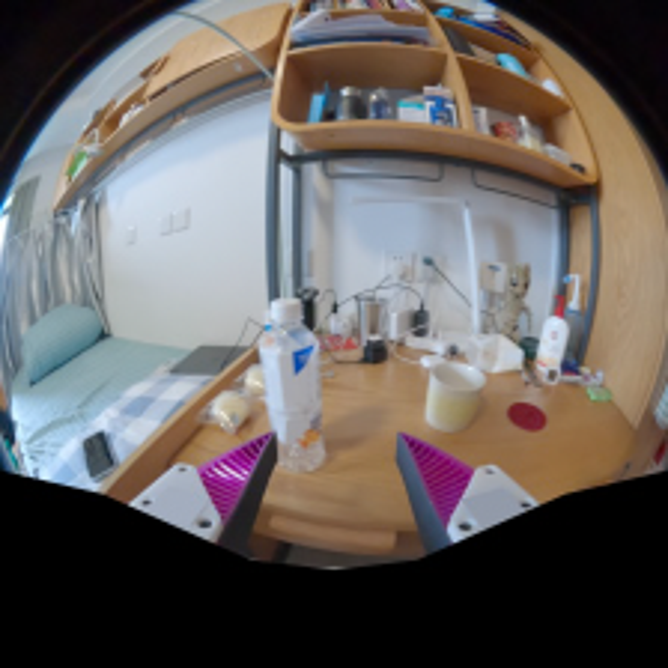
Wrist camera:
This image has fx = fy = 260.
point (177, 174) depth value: 29.3 in
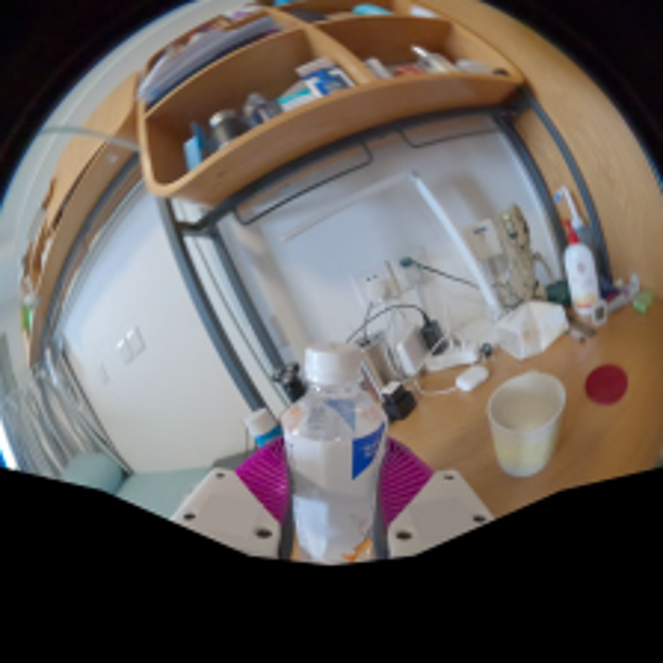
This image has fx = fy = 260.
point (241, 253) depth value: 23.2 in
